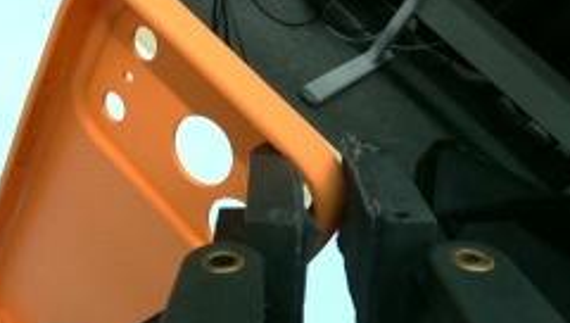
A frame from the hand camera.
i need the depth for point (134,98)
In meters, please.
0.111
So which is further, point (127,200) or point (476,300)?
point (127,200)
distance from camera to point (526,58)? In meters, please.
1.494
